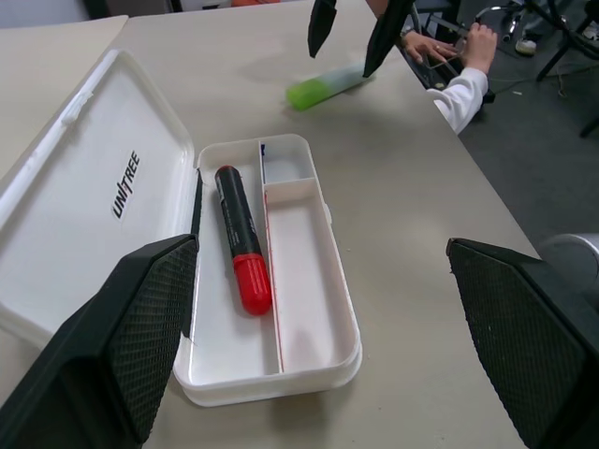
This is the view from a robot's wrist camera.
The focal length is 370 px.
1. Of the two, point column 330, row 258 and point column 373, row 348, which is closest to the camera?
point column 373, row 348
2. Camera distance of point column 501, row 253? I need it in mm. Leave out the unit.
81
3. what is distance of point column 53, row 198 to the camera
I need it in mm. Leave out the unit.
136
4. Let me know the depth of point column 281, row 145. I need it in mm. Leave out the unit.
289
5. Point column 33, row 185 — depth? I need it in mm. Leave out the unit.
127
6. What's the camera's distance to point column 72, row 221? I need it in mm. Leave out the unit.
142
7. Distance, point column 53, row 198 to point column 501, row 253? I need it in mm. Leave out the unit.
147
